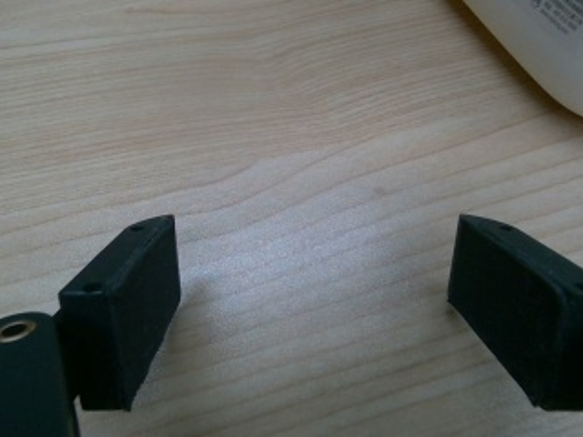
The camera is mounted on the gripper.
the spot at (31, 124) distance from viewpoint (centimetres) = 13.6
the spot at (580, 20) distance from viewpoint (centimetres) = 11.4
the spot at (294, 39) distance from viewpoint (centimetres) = 15.9
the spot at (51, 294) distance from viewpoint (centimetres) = 10.7
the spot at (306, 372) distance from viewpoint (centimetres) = 9.9
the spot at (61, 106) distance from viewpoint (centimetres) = 14.0
